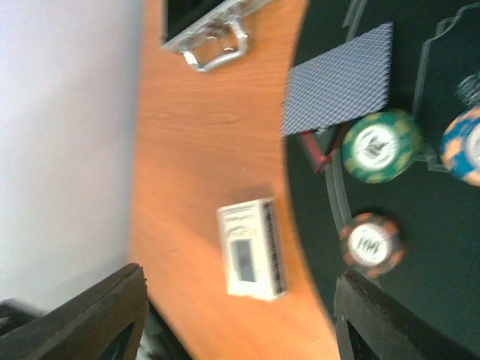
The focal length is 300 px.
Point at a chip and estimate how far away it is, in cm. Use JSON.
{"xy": [373, 247], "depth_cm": 19.0}
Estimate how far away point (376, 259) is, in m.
0.189
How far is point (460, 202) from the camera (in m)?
0.158
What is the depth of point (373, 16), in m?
0.193
